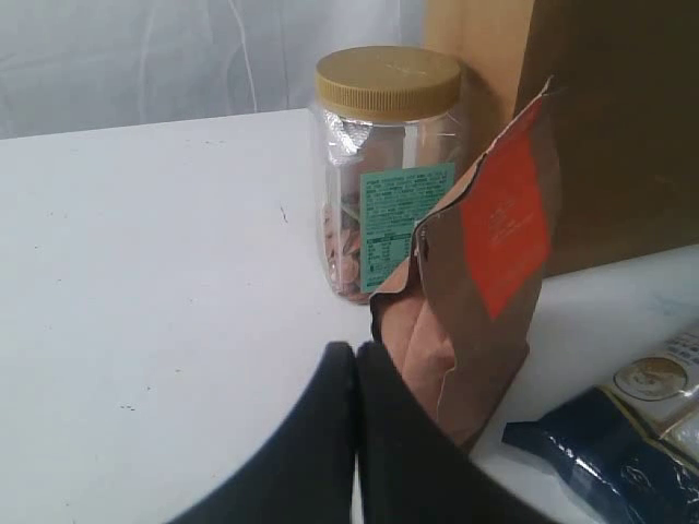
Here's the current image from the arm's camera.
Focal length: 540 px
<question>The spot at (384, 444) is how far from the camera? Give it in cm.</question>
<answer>Roughly 7.7 centimeters from the viewpoint.</answer>
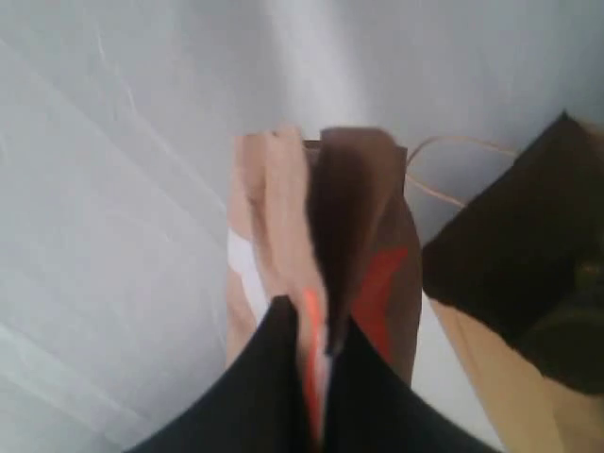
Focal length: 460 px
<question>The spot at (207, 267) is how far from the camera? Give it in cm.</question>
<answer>Roughly 71.2 centimeters from the viewpoint.</answer>
